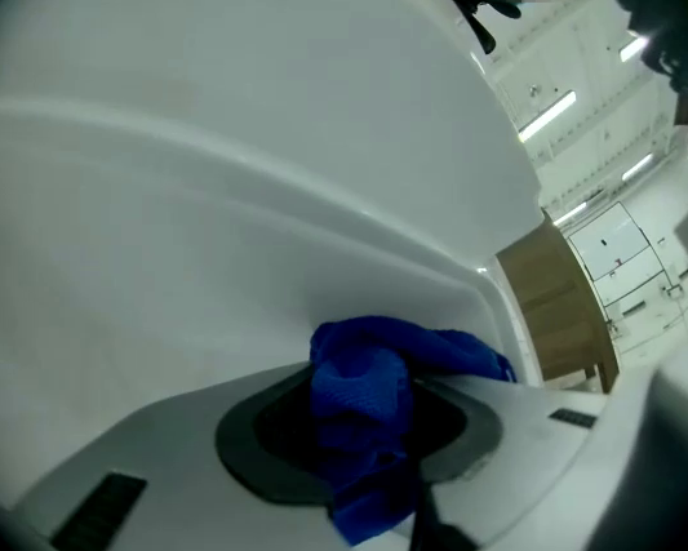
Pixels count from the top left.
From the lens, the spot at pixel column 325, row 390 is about 8 centimeters away.
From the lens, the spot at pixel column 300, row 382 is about 8 centimeters away.
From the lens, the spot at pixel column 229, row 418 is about 5 centimeters away.
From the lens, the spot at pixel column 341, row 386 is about 8 centimeters away.
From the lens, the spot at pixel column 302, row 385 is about 8 centimeters away.
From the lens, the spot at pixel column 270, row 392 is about 7 centimeters away.
